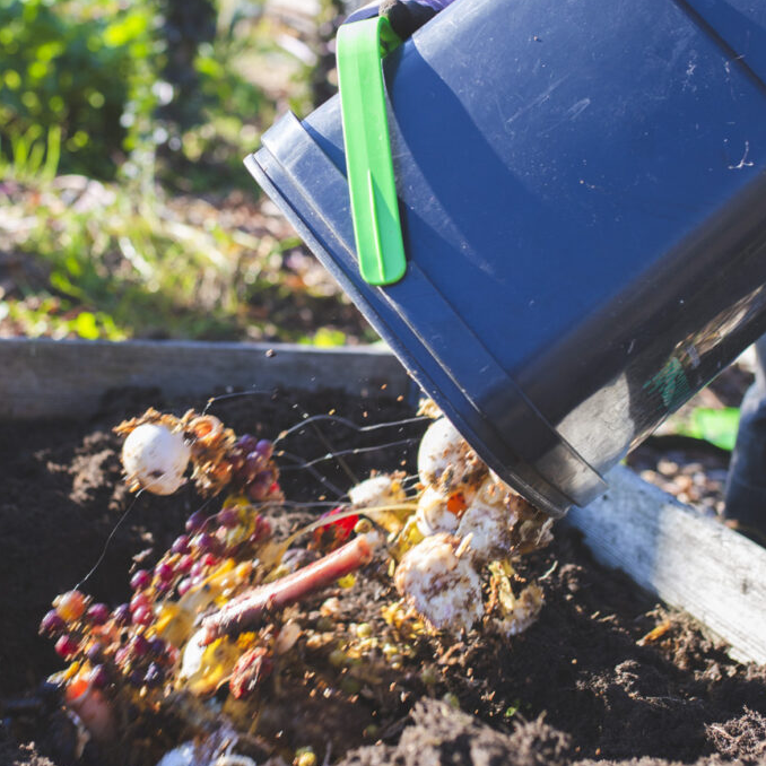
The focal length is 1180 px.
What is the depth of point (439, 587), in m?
1.50
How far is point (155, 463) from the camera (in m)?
1.70
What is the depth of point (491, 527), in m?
1.56
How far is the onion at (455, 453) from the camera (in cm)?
160.5
